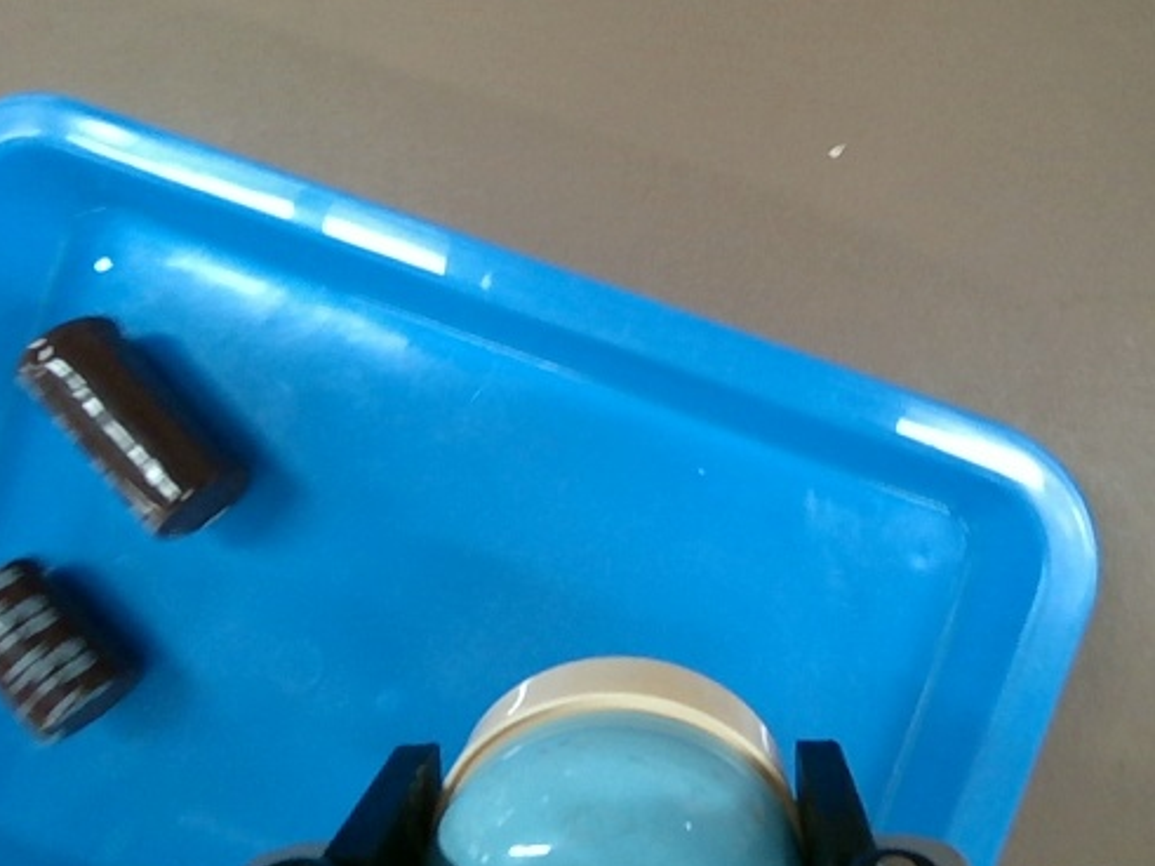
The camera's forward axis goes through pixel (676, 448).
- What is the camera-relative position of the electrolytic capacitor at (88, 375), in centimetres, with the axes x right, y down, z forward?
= (-16.2, -2.0, 24.9)
